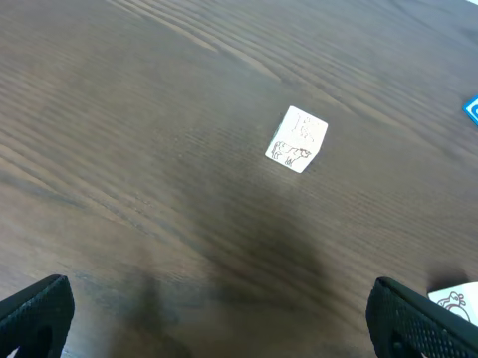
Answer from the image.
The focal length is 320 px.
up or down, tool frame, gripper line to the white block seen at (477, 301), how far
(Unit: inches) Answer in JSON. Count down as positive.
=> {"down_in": 2.9}
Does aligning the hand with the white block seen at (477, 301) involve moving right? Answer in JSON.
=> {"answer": true}
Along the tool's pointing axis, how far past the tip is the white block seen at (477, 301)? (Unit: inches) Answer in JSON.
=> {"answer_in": 2.6}
